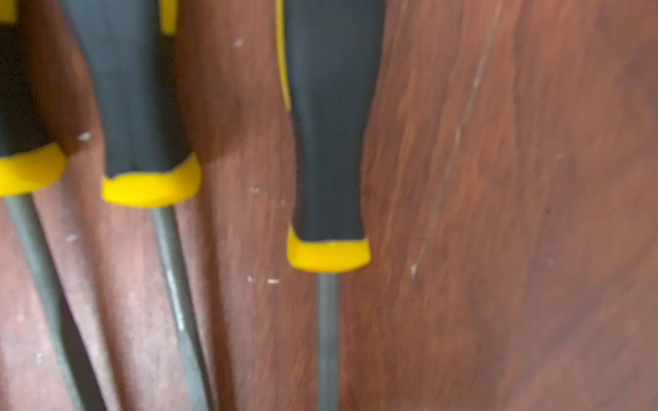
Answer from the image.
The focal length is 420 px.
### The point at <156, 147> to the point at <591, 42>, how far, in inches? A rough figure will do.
About 3 inches.

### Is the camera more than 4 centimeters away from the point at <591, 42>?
yes

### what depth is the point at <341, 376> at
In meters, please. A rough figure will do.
The point at <341, 376> sits about 0.08 meters away.

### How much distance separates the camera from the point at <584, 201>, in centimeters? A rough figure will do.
Its depth is about 8 centimeters.

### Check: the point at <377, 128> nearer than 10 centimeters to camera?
yes

